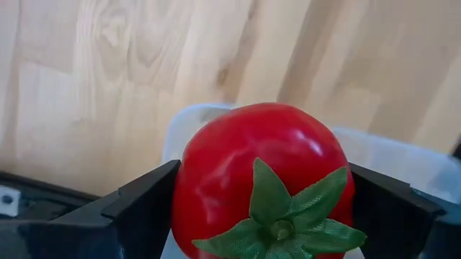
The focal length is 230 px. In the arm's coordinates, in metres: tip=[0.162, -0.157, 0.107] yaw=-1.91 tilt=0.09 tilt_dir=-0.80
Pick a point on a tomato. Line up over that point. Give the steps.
Tomato: at (263, 173)
Where the gripper would land: (254, 172)
Offset right in the image ≈ -0.003 m
Offset up in the image ≈ 0.019 m
Image right, in the arm's axes = (cos(yaw), sin(yaw)) = (cos(-1.91), sin(-1.91)) = (-0.333, -0.943)
Image up, in the arm's axes = (-sin(yaw), cos(yaw)) = (0.943, -0.333)
Move = offset right × image right + offset up × image up = -0.003 × (-0.333, -0.943) + 0.019 × (0.943, -0.333) = (0.019, -0.003) m
Target = tip + move = (0.162, -0.157) + (0.019, -0.003) = (0.181, -0.160) m
Length of the move = √(0.019² + (-0.003)²) = 0.019 m
Lined up before moving (within 0.02 m)? 0.019 < 0.02, so yes
